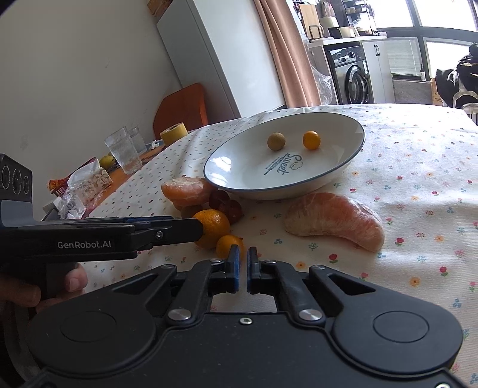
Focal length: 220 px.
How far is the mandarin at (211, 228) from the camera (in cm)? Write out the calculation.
Actual size ≈ 3.6 cm
Opposite edges: (209, 209), (214, 247)
Apparent size = sqrt((214 - 209)^2 + (247 - 209)^2) = 38 px
Depth = focal length * actual size / apparent size = 220 * 3.6 / 38 = 20.8 cm
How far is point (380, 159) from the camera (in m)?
0.233
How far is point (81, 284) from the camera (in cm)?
13.4
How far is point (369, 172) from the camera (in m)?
0.223
